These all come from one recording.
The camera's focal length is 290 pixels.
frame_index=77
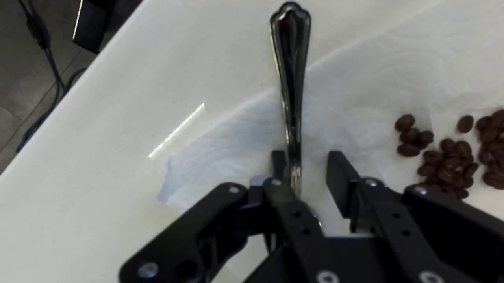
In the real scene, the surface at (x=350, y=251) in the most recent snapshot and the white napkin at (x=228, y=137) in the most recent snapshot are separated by 9.7 centimeters, point to point.
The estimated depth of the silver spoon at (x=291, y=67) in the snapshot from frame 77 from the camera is 14.8 centimeters.
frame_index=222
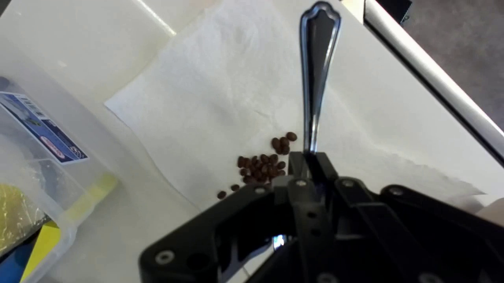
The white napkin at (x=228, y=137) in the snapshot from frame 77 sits 16.7 centimeters from the camera.
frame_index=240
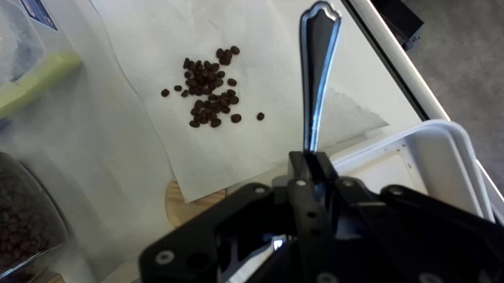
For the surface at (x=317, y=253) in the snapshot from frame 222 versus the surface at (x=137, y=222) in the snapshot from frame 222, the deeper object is the surface at (x=137, y=222) in the snapshot from frame 222.
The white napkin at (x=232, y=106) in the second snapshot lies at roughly 28.6 centimeters from the camera.
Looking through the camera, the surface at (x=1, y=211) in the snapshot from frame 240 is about 27.7 centimeters away.
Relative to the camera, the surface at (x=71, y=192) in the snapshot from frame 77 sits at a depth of 18.0 centimeters.
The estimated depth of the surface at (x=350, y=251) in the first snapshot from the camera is 8.9 centimeters.
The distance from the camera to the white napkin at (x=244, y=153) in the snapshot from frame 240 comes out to 32.5 centimeters.
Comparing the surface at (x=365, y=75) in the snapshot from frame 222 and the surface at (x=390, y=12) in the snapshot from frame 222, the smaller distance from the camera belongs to the surface at (x=365, y=75) in the snapshot from frame 222.
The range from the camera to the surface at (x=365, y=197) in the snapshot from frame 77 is 11.7 centimeters.
